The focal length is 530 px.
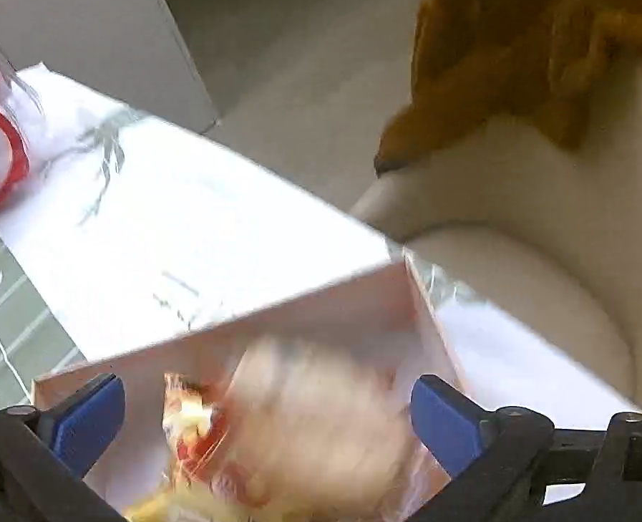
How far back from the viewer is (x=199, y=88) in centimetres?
154.2

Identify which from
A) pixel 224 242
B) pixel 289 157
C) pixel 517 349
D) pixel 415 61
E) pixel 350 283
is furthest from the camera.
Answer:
pixel 289 157

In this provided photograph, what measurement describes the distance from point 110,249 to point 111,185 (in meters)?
0.064

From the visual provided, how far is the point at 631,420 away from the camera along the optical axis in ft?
0.278

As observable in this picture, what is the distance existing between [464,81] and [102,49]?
1.085 m

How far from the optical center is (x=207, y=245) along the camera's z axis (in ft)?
1.093

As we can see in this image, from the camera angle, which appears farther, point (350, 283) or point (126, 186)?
point (126, 186)

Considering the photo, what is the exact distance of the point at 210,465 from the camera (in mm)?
180

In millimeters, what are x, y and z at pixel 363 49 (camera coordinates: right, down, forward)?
(156, -722, 1737)

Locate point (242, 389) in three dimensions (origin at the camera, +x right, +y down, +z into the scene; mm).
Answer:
(-29, 49, 199)

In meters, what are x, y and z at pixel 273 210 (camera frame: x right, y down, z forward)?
(-0.030, -0.032, 0.337)

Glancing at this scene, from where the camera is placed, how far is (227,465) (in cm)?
18.0

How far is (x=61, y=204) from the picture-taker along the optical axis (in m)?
0.391

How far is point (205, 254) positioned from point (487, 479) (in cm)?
27.9

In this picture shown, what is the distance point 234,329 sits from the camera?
9.03 inches

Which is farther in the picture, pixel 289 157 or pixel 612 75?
pixel 289 157

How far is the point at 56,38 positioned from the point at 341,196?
847 mm

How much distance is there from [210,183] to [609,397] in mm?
280

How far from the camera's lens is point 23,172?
0.412 m

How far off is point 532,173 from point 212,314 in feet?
1.374

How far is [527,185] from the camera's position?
578 millimetres

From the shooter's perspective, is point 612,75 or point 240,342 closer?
point 240,342

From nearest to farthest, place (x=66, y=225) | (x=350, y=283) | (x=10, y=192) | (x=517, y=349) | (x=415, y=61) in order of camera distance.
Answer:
(x=350, y=283) → (x=517, y=349) → (x=66, y=225) → (x=10, y=192) → (x=415, y=61)
